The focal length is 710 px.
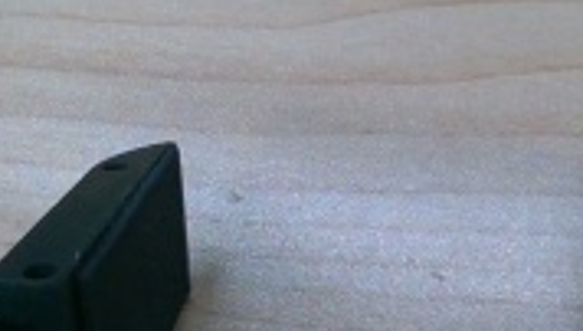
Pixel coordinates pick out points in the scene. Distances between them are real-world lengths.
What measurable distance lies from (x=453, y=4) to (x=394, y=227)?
0.045 metres

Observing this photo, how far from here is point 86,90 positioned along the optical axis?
0.404 feet

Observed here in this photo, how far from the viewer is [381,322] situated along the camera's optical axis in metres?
0.100

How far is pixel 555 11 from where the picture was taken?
0.124 metres

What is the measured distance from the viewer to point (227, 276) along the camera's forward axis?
0.105 meters

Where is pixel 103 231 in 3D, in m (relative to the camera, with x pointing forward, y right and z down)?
(0.068, -0.017, 0.006)

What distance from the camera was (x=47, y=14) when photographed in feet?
0.432

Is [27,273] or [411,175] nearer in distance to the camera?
[27,273]

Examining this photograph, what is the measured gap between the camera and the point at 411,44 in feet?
0.403

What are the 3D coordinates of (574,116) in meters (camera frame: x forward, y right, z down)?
(0.113, 0.047, -0.008)

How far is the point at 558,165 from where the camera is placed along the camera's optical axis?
0.109 m

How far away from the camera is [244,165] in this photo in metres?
0.114

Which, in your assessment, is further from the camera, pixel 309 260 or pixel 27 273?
pixel 309 260

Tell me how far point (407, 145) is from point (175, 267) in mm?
43

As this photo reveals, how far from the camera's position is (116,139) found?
11.8 centimetres

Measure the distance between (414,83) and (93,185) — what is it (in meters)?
0.060

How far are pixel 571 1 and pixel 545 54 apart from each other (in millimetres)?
13

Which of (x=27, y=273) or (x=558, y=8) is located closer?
(x=27, y=273)

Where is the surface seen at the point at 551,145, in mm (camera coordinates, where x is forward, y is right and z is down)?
(111, 42, -3)

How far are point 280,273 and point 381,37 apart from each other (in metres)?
0.046

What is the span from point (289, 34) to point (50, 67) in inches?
1.62
